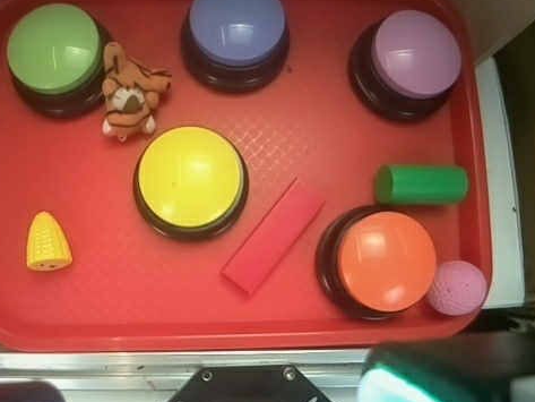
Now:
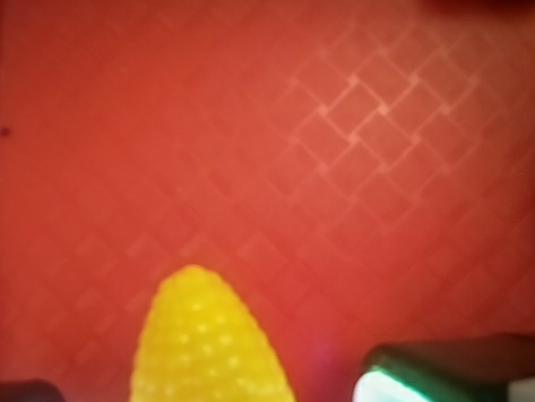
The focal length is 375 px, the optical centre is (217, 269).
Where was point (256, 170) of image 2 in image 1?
[64, 190]
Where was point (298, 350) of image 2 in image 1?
[75, 234]
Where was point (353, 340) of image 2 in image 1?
[88, 231]
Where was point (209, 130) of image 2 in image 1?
[53, 180]
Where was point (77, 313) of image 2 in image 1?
[18, 229]
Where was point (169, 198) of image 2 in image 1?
[42, 198]
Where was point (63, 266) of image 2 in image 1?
[14, 216]
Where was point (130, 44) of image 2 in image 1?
[32, 158]
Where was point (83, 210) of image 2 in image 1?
[19, 201]
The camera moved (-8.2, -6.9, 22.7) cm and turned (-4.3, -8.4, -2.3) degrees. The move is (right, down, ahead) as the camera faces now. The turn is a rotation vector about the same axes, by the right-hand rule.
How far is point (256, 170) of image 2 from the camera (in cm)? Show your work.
In image 1: (64, 190)
Lens distortion: small
Without the rotation = (64, 190) rotated by (4.3, 8.4, 2.3) degrees = (126, 160)
Shift in x = 126 - 256 = -130 px
Pixels from centre = 126 - 217 = -91 px
Depth = (focal length * move right - pixels from centre * move ahead) / shift = (375 * (-8.2) - (-91) * 22.7) / (-130) = (-3075 - (-2065.7)) / (-130) = -1009.3 / (-130) = 7.8 cm
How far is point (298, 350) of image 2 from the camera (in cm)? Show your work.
In image 1: (75, 234)
Lens distortion: small
Without the rotation = (75, 234) rotated by (4.3, 8.4, 2.3) degrees = (136, 203)
Shift in x = 136 - 298 = -162 px
Pixels from centre = 136 - 217 = -81 px
Depth = (focal length * move right - pixels from centre * move ahead) / shift = (375 * (-8.2) - (-81) * 22.7) / (-162) = (-3075 - (-1838.7)) / (-162) = -1236.3 / (-162) = 7.6 cm
